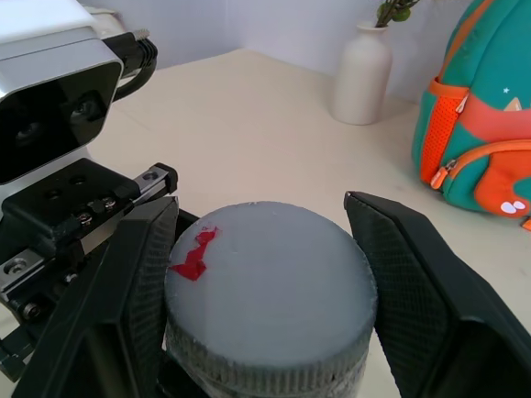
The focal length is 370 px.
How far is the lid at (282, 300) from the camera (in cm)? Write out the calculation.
Actual size ~ 4.5 cm
Edge pixels: (165, 300), (376, 300)
Size in the image = 376 - 165 = 211 px
Distance = focal length * actual size / size in the image = 370 * 4.5 / 211 = 7.9 cm
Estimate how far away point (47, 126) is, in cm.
11.0
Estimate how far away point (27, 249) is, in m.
0.119
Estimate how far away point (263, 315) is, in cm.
7.5
